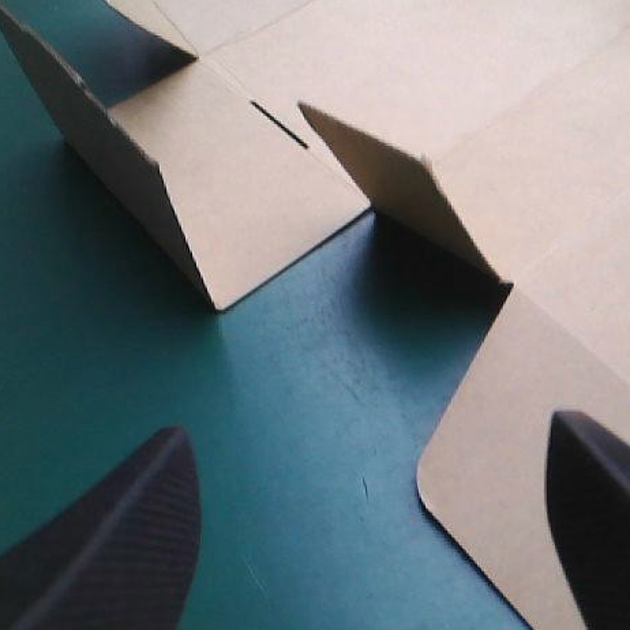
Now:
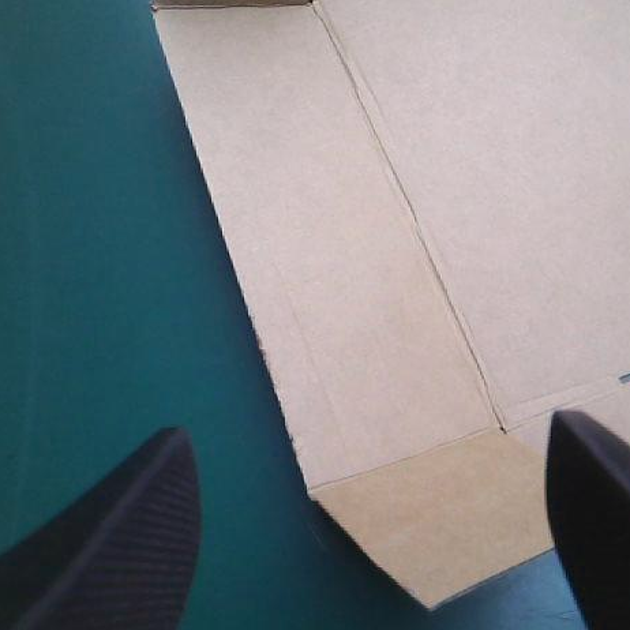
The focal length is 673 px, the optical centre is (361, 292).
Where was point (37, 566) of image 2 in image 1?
on the gripper
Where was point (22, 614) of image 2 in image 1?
on the gripper
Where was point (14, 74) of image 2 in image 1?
out of view
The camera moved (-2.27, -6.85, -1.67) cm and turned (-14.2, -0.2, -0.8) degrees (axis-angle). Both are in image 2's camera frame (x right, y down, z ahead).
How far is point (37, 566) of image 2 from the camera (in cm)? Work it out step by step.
Same point in image 1: it moves with the camera, so can't triangulate
Estimated depth ≈ 7.7 cm
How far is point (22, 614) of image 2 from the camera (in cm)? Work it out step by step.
Same point in image 1: it moves with the camera, so can't triangulate
Estimated depth ≈ 6.7 cm
